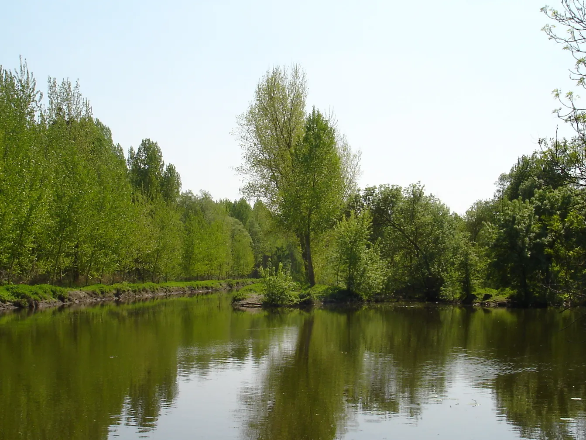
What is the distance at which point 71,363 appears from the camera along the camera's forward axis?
1647 centimetres

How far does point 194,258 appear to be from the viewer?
7188cm

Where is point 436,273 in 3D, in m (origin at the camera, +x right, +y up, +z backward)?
(10.75, -4.00, -47.85)

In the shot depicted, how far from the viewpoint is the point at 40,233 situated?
1698 inches

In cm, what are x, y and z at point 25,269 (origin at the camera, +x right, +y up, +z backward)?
(-1784, -334, -4295)

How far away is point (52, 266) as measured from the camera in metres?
45.7

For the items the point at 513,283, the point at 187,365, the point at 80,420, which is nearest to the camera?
the point at 80,420

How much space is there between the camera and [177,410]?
1139 cm

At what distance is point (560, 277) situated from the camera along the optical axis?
357 inches

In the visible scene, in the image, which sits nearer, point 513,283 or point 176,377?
point 176,377

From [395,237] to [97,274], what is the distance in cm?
2403

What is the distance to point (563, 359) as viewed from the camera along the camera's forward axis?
18.0 meters

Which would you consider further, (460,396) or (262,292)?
(262,292)

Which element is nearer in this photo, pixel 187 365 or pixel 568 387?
pixel 568 387

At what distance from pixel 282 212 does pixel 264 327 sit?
19.4m

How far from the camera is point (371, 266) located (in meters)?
45.1

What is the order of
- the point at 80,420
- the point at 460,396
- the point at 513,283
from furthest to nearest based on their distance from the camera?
the point at 513,283
the point at 460,396
the point at 80,420

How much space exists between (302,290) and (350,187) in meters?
12.9

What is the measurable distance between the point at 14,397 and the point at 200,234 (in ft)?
199

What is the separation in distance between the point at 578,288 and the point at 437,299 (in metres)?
40.4

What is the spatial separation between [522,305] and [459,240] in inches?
269

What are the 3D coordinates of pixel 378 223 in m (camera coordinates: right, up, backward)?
(7.03, -0.32, -52.87)

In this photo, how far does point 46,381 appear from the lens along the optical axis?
13830 millimetres
